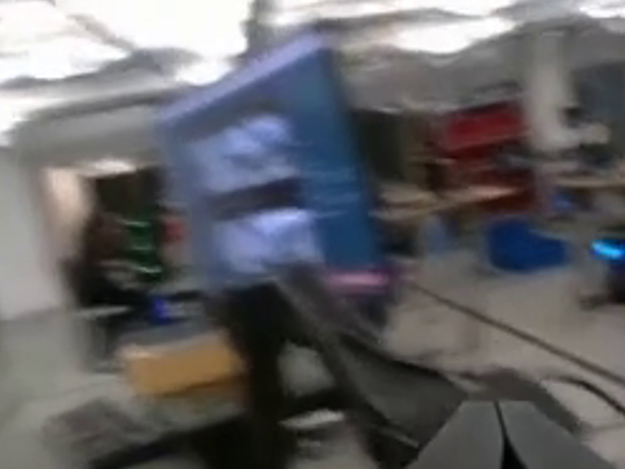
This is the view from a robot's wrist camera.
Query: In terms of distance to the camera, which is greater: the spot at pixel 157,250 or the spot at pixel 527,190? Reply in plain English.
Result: Probably the spot at pixel 527,190.
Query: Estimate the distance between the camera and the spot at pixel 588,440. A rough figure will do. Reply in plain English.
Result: 11 ft or so.
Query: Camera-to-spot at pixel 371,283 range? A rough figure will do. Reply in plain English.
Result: Close to 4 ft.
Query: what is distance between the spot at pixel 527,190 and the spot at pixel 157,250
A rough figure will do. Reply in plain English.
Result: 9 ft or so.
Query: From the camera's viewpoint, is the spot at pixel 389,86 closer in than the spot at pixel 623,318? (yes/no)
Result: No.
